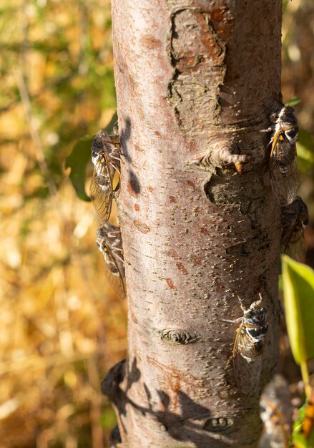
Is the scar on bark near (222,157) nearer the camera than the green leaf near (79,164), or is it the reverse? the scar on bark
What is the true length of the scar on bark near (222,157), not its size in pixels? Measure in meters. 0.023m
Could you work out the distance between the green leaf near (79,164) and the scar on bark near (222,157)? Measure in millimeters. 131mm
